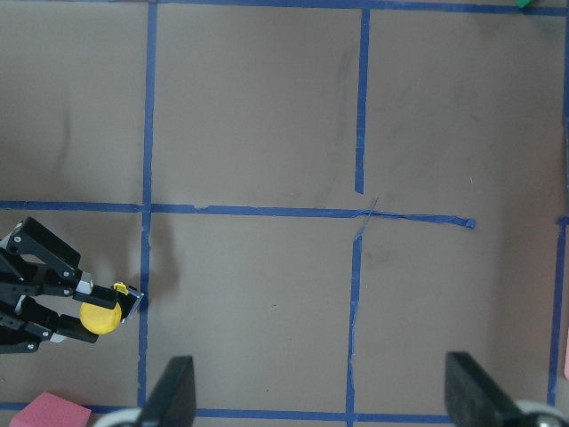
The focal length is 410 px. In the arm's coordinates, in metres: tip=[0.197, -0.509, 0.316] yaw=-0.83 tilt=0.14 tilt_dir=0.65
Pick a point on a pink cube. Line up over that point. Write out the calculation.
Pink cube: pixel (48, 411)
Where the gripper would land: (296, 273)
Gap right in the picture ~ -0.280 m
Gap up in the picture ~ -0.144 m
Picture right, in the arm's axes = (cos(yaw), sin(yaw)) = (cos(-0.83), sin(-0.83)) = (0.675, -0.738)
Picture up, in the arm's axes = (-sin(yaw), cos(yaw)) = (0.738, 0.675)
Move = gap right * picture right + gap up * picture up = -0.280 * (0.675, -0.738) + (-0.144) * (0.738, 0.675) = (-0.295, 0.109) m
New position = tip + move = (0.197, -0.509) + (-0.295, 0.109) = (-0.098, -0.400) m
Length of the move = sqrt((-0.295)**2 + 0.109**2) = 0.314 m
Lined up before the move (within 0.02 m)? 0.314 >= 0.02, so no
